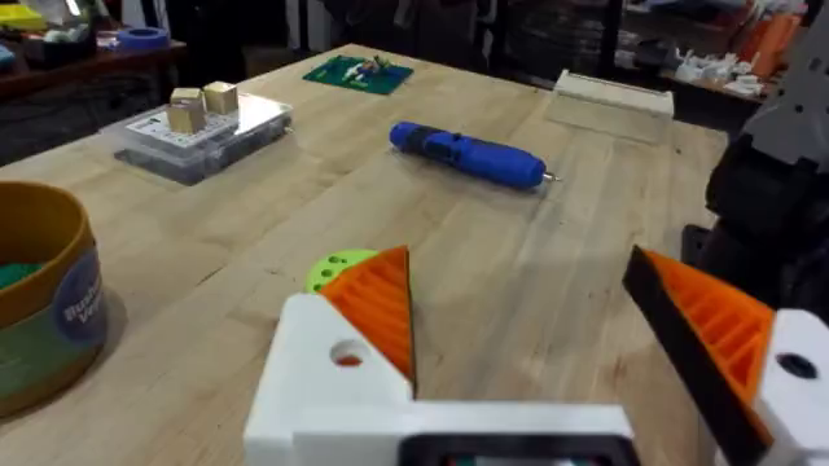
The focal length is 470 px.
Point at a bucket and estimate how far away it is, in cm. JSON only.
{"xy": [39, 311], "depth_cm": 26.2}
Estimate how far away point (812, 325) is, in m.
0.119
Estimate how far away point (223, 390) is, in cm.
31.8
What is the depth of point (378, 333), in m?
0.119
